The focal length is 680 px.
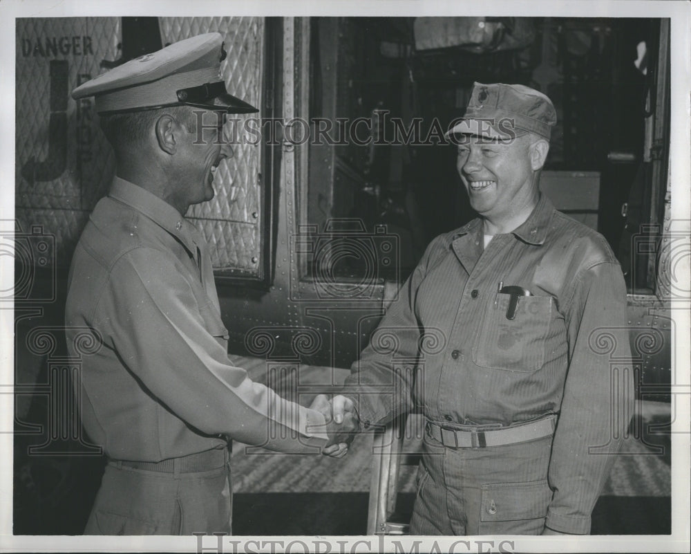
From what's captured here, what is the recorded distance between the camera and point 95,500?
7.56 feet

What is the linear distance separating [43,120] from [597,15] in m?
2.24

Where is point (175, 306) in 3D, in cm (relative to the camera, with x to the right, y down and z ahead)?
(-54, 9, 215)

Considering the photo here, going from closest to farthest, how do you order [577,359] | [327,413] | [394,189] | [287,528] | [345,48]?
[577,359] → [327,413] → [287,528] → [345,48] → [394,189]

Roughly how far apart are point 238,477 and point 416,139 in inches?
94.9

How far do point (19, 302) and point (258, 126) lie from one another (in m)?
1.23

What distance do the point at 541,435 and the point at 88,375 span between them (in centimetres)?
150

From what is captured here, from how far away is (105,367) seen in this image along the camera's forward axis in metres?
2.22

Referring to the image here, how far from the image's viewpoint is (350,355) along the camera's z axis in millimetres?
2875

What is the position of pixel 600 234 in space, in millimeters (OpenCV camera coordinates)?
(841, -139, 2248)

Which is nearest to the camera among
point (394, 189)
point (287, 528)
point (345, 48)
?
point (287, 528)

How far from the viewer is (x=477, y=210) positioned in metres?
2.43

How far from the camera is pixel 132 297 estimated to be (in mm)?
2123

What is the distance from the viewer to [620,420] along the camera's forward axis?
2.27m

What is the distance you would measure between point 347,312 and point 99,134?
138 cm

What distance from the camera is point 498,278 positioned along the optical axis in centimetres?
230

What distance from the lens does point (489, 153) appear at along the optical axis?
2.39m

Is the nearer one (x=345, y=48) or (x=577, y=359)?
(x=577, y=359)

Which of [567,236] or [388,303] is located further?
[388,303]

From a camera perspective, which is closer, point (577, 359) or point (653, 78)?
point (577, 359)

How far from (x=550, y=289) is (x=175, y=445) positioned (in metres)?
1.31

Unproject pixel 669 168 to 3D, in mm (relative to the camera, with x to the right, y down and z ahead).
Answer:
(1223, -410, 2572)

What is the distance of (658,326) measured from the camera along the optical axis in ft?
8.73
